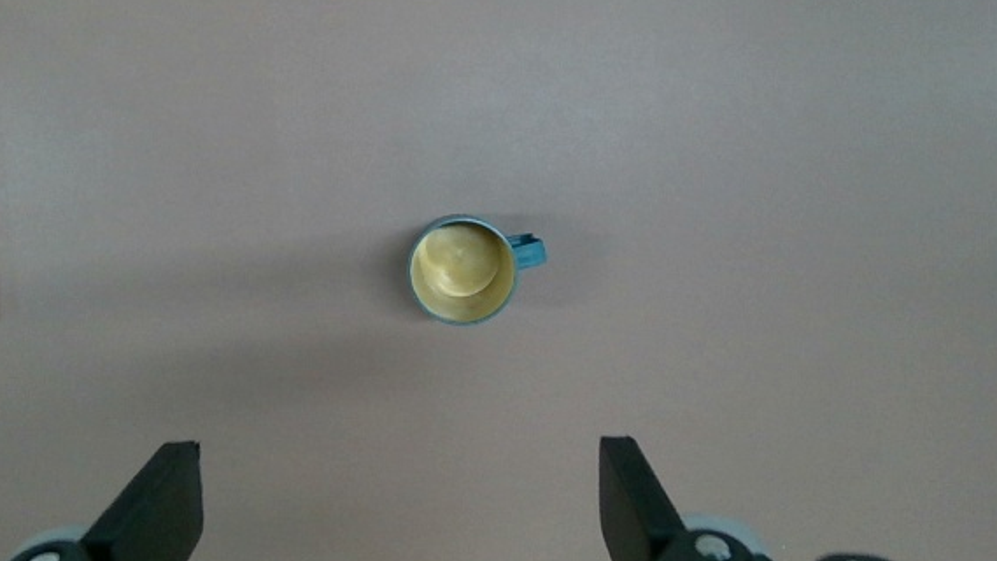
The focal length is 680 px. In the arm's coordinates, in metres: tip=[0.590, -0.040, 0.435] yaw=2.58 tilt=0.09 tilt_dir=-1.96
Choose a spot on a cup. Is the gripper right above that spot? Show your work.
Cup: at (466, 263)
Going straight down, the gripper lands at: (437, 258)
Offset right in the picture: about 0.026 m
Offset up in the picture: about -0.005 m
Picture right, in the arm's axes = (cos(yaw), sin(yaw)) = (cos(2.58), sin(2.58)) = (-0.846, 0.533)
Picture up, in the arm's axes = (-sin(yaw), cos(yaw)) = (-0.533, -0.846)
Move = offset right * picture right + offset up * picture up = 0.026 * (-0.846, 0.533) + (-0.005) * (-0.533, -0.846) = (-0.019, 0.018) m
Target = tip + move = (0.590, -0.040) + (-0.019, 0.018) = (0.571, -0.022) m
Distance to move = sqrt((-0.019)^2 + 0.018^2) = 0.026 m
Lined up (within 0.02 m)? 0.026 >= 0.02, so no
